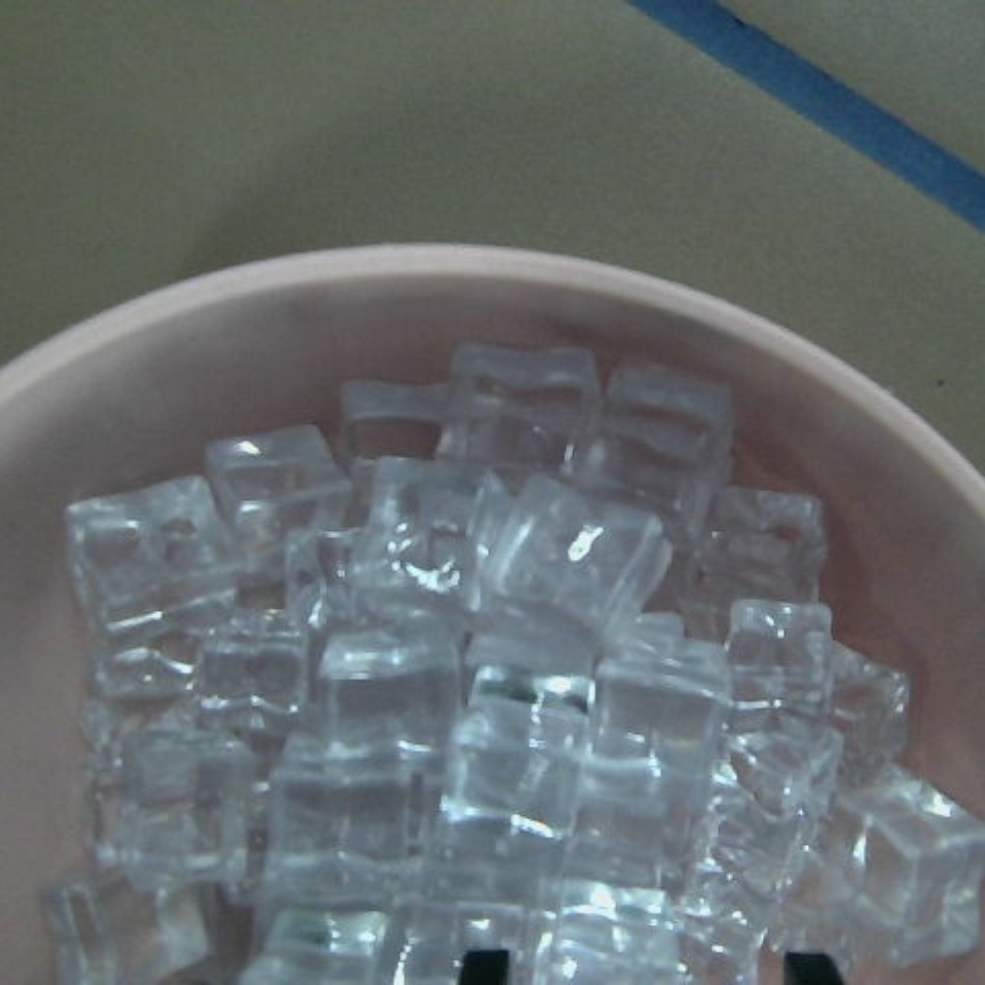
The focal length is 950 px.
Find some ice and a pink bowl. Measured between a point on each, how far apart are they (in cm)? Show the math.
Ice: at (154, 555), depth ≈ 17.0 cm
Pink bowl: at (938, 585), depth ≈ 15.0 cm
Difference across the image ≈ 13.2 cm
Depth difference = 17.0 - 15.0 = 2.0 cm
Straight-line distance = sqrt(difference across the image^2 + depth difference^2) = sqrt(13.2^2 + 2.0^2) = 13.4 cm
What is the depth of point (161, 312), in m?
0.117
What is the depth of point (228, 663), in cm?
17.5
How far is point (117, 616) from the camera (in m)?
0.171
